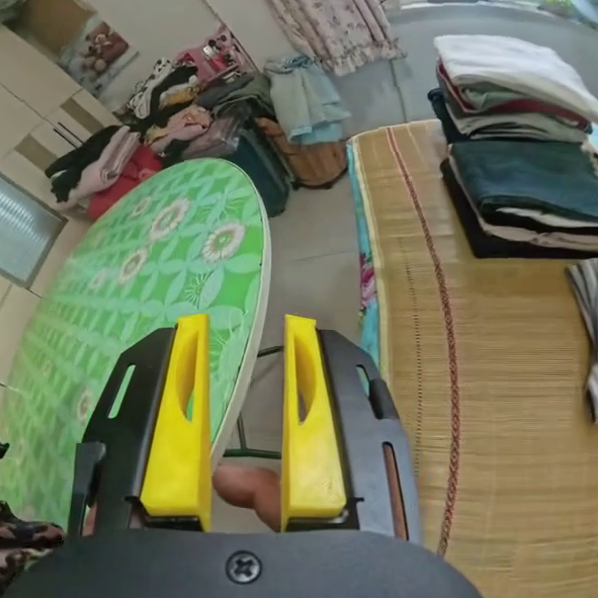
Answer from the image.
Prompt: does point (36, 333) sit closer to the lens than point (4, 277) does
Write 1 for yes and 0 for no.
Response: 1

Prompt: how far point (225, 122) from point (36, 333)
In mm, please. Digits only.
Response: 1566

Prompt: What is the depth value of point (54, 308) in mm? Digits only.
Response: 776

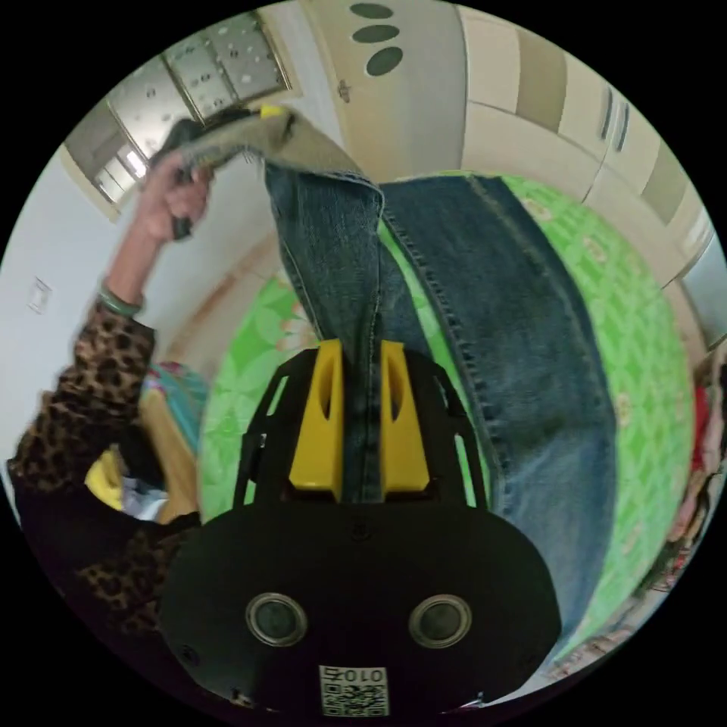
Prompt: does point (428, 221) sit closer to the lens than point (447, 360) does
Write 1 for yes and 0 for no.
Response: 0

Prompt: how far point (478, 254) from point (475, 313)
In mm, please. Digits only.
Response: 107

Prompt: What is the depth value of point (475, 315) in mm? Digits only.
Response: 239

